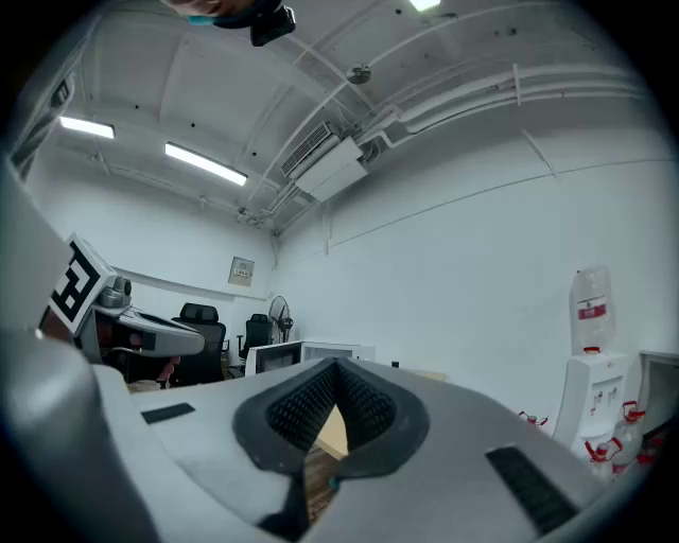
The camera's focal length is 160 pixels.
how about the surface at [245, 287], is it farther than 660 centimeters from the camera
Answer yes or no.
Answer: No
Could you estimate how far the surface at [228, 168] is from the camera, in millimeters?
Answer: It's roughly 1546 millimeters from the lens.
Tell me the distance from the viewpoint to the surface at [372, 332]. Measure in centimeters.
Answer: Around 145.0 centimeters.
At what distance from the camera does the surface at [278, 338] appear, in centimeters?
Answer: Looks like 210.3 centimeters.
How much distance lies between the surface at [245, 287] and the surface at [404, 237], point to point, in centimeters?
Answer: Roughly 292.8 centimeters.
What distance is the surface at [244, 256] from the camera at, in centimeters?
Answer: About 293.3 centimeters.
